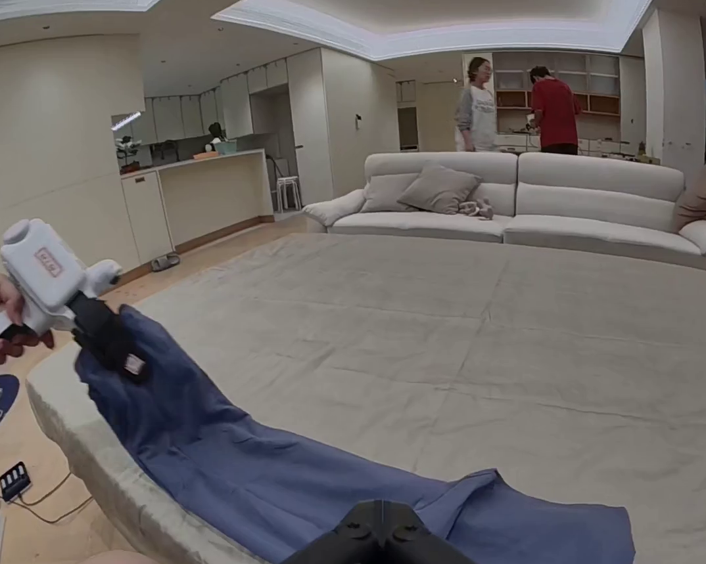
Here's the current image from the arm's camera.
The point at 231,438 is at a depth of 0.382m.
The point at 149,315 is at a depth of 0.873m.
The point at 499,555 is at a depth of 0.210m.
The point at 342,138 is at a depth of 5.231m.
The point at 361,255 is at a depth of 1.119m.
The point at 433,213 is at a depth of 2.354m.
